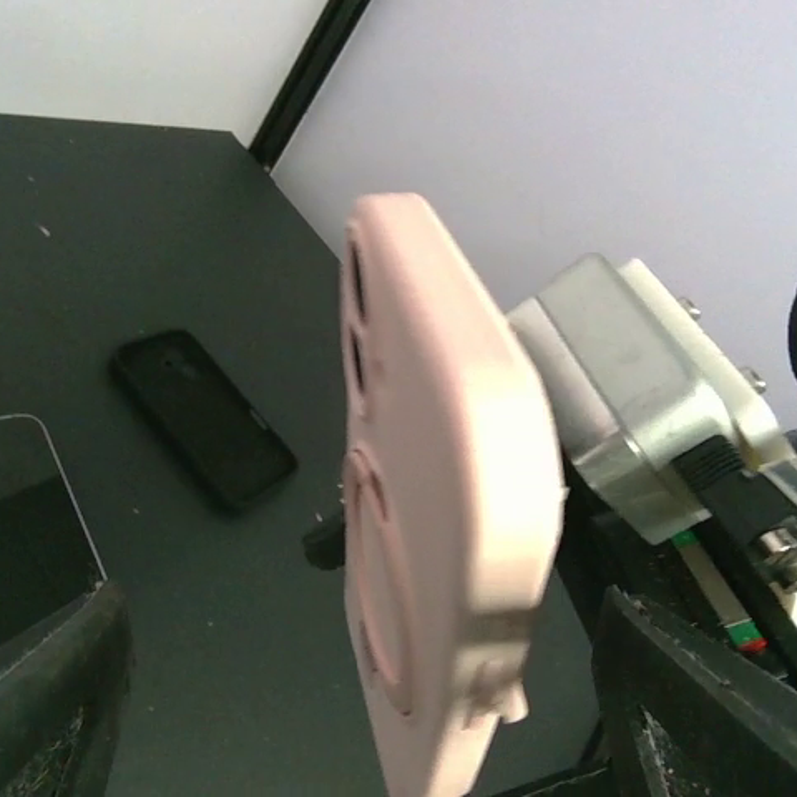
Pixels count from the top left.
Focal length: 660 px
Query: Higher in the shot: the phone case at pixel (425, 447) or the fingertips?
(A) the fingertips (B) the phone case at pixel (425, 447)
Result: B
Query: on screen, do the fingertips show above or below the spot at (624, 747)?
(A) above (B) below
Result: A
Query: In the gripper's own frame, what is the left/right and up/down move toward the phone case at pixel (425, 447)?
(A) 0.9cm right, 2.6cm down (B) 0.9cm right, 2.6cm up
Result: B
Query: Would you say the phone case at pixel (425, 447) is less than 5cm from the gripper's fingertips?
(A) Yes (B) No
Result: A
